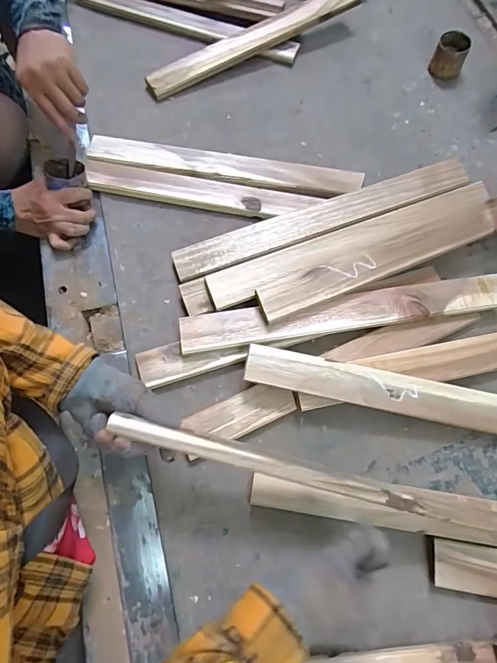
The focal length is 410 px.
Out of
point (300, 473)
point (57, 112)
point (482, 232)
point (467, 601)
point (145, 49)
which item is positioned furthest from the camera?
point (145, 49)

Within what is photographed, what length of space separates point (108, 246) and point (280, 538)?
474 mm

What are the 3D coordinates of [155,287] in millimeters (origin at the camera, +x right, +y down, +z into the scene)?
(-134, -63, 590)

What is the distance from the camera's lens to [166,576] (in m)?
0.471

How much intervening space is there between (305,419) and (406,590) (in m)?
0.225

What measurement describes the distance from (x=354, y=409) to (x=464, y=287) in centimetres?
23.8

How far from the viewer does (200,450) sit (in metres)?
0.399

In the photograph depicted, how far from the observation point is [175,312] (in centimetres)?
57.9

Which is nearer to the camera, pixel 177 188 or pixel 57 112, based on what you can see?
pixel 57 112

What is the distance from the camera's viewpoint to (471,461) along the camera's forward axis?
53.4cm

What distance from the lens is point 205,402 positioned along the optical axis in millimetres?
535

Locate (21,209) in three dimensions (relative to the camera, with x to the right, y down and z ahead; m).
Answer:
(-0.327, -0.176, 0.591)

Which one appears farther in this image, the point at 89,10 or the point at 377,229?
the point at 89,10

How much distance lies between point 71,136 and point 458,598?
2.522 ft

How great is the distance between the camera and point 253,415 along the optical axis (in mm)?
524

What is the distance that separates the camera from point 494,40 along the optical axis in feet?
2.788

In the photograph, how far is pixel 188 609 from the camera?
45.8 centimetres

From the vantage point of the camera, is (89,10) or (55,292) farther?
(89,10)

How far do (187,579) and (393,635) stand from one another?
242 mm

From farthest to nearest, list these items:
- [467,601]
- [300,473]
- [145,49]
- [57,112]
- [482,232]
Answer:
[145,49], [482,232], [57,112], [467,601], [300,473]

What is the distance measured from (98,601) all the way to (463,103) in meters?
0.991

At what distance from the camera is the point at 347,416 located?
543 mm

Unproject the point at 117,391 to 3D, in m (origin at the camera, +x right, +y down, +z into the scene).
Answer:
(-0.132, 0.061, 0.415)
